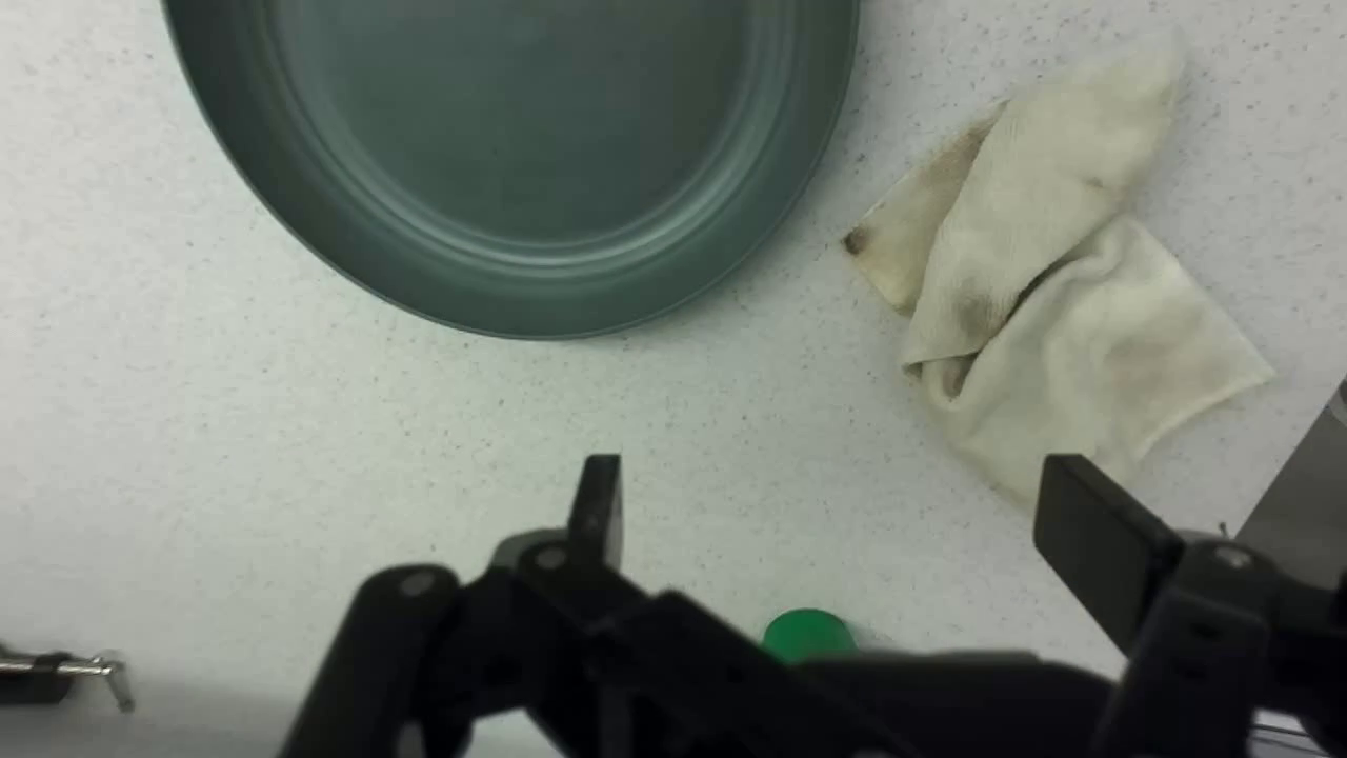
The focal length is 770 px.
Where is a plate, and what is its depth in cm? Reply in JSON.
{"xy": [527, 138], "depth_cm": 32.6}
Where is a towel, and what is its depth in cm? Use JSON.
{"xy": [1038, 210], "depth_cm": 32.6}
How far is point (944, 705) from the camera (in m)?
0.088
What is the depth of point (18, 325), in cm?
38.6
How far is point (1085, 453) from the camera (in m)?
0.388
